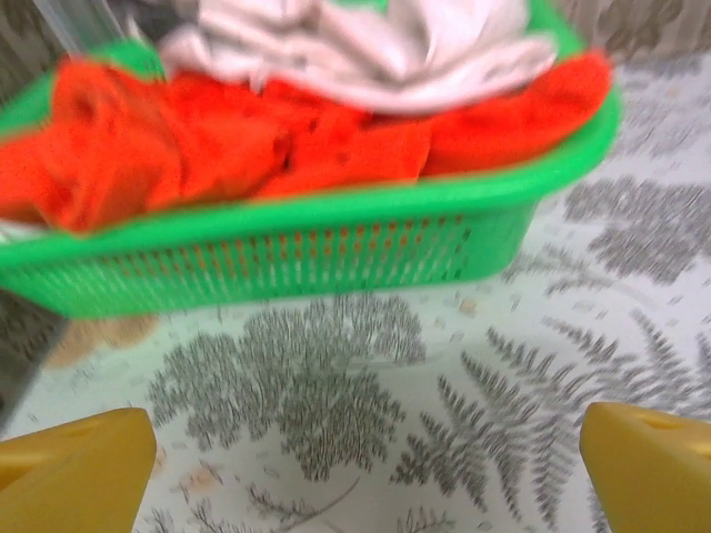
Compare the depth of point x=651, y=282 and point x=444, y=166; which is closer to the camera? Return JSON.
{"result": "point x=444, y=166"}
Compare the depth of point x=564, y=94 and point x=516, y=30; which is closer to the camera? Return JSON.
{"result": "point x=564, y=94"}
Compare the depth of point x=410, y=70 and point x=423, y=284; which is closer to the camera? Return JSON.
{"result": "point x=410, y=70"}
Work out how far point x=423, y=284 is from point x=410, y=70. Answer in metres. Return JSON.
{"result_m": 0.111}
